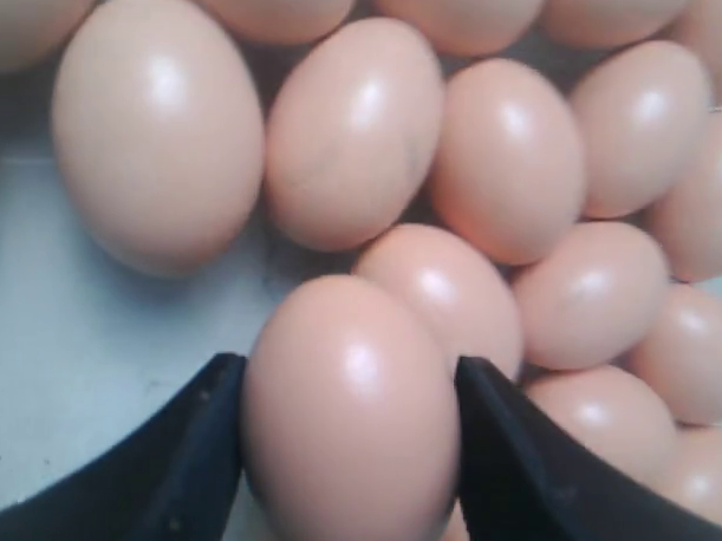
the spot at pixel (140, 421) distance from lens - 7 in
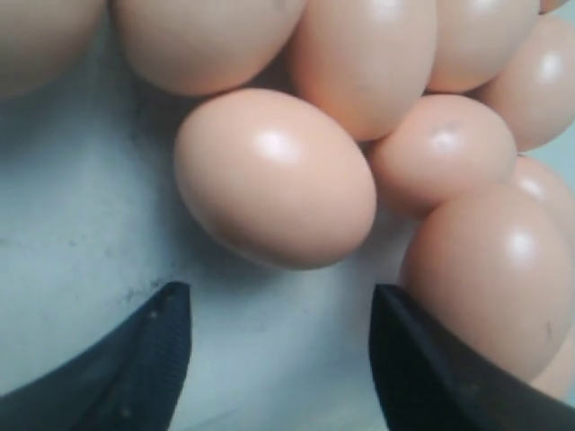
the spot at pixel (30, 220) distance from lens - 4 in
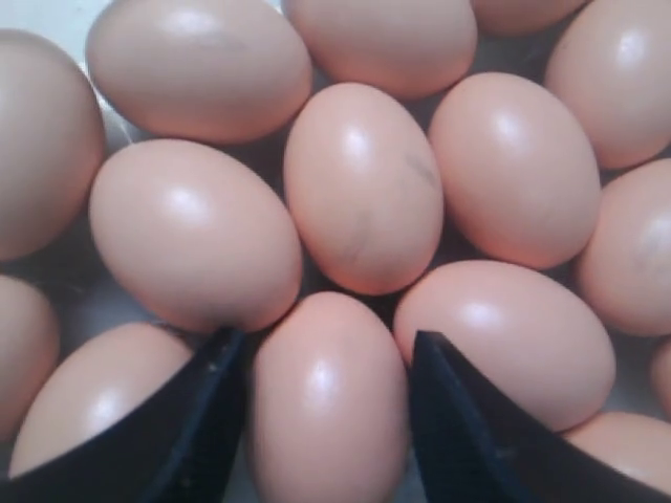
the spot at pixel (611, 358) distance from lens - 5 in
